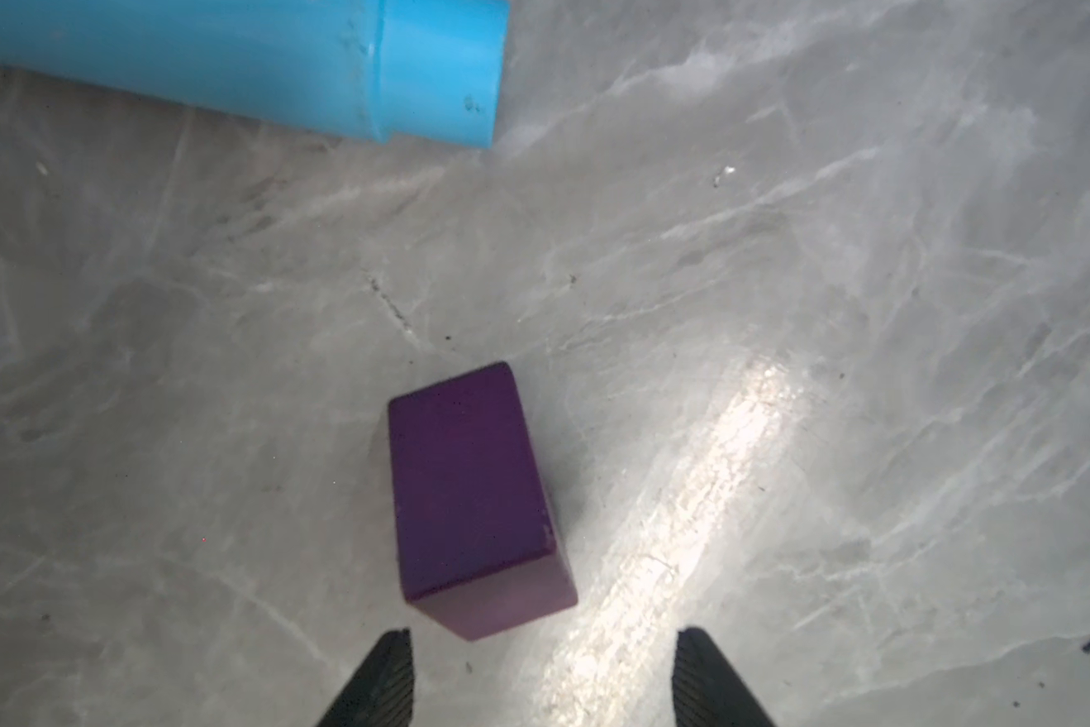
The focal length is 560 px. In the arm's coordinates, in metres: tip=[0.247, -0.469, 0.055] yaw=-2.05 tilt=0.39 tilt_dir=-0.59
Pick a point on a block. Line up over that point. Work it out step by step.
Block: pixel (469, 491)
Going straight down, the gripper lands at: (535, 603)
Offset right in the image ≈ -0.012 m
Offset up in the image ≈ 0.023 m
Image right, in the arm's axes = (cos(yaw), sin(yaw)) = (cos(-2.05), sin(-2.05)) = (-0.461, -0.887)
Image up, in the arm's axes = (-sin(yaw), cos(yaw)) = (0.887, -0.461)
Move = offset right × image right + offset up × image up = -0.012 × (-0.461, -0.887) + 0.023 × (0.887, -0.461) = (0.026, 0.000) m
New position = tip + move = (0.247, -0.469) + (0.026, 0.000) = (0.273, -0.469) m
Length of the move = √(0.026² + 0.000²) = 0.026 m
Lined up before moving (within 0.02 m)? 0.026 ≥ 0.02, so no
